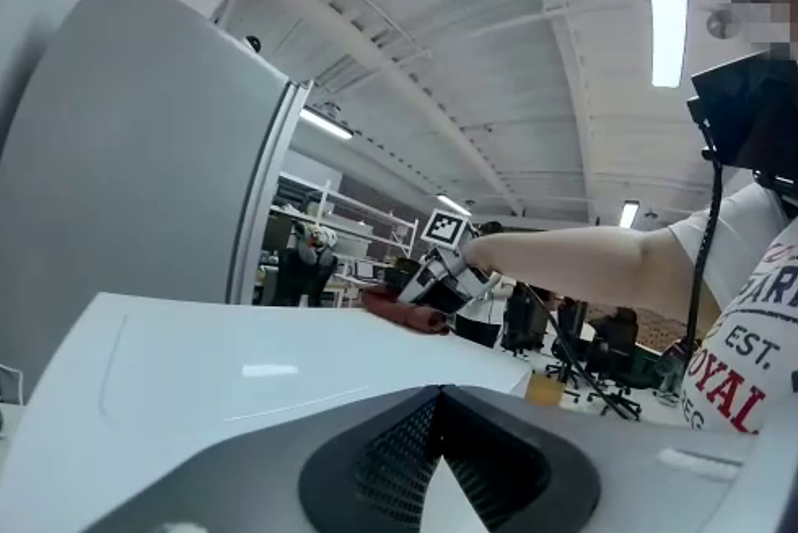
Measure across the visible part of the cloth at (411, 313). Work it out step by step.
Physical size ≈ 17.1 cm
Edges: (361, 291), (449, 331)
Apparent size = √((449 - 361)² + (331 - 291)²) = 97 px
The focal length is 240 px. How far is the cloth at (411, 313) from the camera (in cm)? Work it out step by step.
Depth = focal length · physical size / apparent size = 240 · 17.1 / 97 = 42.3 cm
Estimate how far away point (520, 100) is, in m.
2.087
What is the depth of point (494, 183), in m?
3.889
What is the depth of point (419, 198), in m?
4.829
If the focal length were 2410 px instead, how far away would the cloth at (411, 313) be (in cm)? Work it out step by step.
Depth = focal length · physical size / apparent size = 2410 · 17.1 / 97 = 424.9 cm
